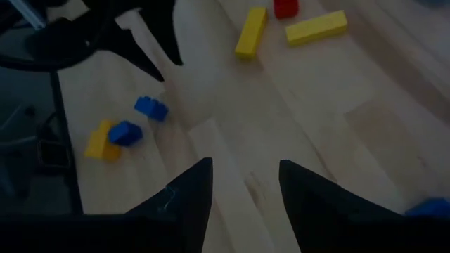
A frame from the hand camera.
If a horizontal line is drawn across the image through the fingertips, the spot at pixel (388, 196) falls below it.
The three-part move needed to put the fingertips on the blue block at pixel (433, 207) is 6.9 inches to the right, 3.3 inches down and 2.7 inches forward.
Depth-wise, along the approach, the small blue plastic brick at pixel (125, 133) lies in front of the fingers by 7.7 inches.
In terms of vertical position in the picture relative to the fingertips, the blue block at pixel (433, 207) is further down.
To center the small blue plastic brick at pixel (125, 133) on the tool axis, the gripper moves 6.0 inches to the left and 2.4 inches down.
